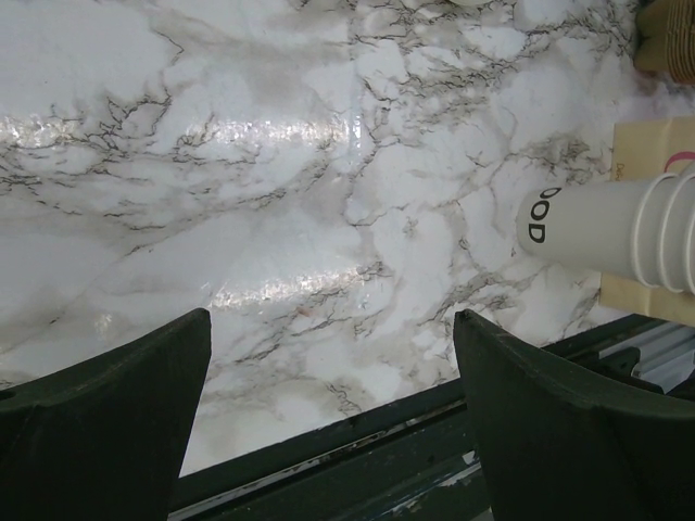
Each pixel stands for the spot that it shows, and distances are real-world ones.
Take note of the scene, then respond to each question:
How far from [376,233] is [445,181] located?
79mm

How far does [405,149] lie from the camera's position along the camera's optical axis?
317mm

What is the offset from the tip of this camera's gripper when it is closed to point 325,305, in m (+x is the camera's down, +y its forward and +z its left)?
(0.009, 0.151, 0.011)

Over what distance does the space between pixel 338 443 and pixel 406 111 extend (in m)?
0.259

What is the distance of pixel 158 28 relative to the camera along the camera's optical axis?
220mm

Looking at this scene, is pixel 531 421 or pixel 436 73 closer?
pixel 531 421

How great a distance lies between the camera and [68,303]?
0.217m

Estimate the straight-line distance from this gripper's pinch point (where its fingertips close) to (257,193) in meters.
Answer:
0.139

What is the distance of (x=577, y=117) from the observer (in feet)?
1.399

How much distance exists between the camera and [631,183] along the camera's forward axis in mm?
323

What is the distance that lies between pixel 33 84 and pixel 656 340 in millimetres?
745

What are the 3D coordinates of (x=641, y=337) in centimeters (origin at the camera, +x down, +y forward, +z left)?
(9.9, 58.2, -40.3)

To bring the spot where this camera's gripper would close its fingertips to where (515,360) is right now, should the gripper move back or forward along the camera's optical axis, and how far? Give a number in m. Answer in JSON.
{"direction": "back", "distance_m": 0.053}

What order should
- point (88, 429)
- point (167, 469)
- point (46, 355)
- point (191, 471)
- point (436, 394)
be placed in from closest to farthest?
point (88, 429) → point (167, 469) → point (46, 355) → point (191, 471) → point (436, 394)

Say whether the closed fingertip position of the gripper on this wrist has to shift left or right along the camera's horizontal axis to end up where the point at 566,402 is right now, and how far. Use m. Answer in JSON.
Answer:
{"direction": "right", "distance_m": 0.043}

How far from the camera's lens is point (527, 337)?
1.430 feet

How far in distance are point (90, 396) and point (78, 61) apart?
194 millimetres

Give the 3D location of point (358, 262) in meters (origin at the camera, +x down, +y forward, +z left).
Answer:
(-0.003, 0.310, -0.006)

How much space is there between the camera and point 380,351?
33.3 centimetres

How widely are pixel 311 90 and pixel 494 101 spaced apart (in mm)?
175

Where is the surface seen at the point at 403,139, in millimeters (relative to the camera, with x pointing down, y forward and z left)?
(-93, 315, -39)

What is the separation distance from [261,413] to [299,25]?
250 millimetres

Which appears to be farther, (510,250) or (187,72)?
(510,250)

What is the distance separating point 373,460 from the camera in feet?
1.146

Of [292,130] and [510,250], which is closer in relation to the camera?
[292,130]

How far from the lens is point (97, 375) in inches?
3.47

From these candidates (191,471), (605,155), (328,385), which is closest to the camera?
(191,471)
